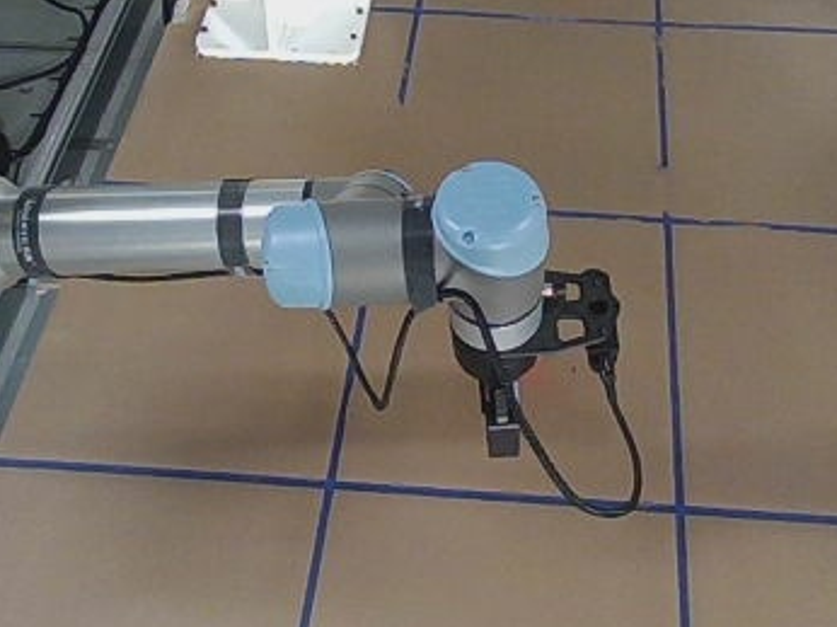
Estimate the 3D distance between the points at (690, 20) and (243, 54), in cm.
72.6
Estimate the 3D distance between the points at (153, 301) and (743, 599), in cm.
80.1
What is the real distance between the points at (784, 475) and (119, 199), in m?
0.770
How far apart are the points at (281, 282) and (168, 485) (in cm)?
54.8
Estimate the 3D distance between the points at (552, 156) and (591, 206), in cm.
10.4
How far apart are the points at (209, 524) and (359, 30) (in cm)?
79.6
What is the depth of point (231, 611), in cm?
94.6
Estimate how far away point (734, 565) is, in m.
0.974
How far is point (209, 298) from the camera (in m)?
1.163
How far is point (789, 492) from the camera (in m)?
1.021
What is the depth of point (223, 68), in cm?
140.8
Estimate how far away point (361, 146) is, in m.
1.314
